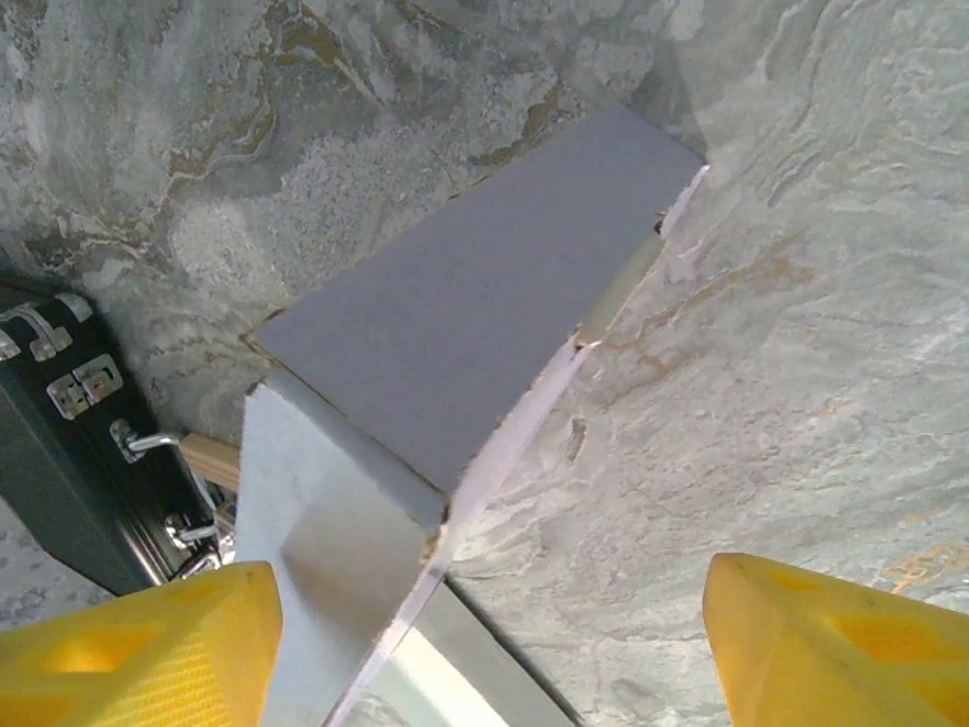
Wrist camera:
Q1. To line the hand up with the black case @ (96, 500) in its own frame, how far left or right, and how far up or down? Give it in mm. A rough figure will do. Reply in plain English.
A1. Aligning the claw with the black case @ (96, 500) in the gripper's own frame takes 267 millimetres to the left and 183 millimetres down.

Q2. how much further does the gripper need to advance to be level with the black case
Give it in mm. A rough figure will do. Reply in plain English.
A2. Along where the gripper points, the separation between its tips and the black case is 254 millimetres.

